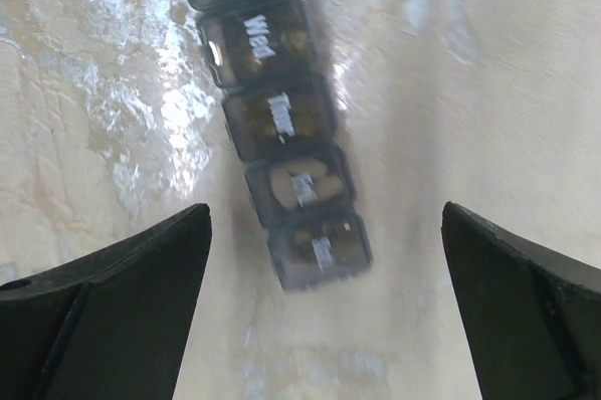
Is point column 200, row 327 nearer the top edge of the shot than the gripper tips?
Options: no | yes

no

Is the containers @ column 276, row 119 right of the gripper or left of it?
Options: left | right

left

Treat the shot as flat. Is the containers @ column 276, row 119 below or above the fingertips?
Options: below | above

above

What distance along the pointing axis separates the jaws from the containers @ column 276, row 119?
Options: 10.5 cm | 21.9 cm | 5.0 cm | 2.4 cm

2.4 cm

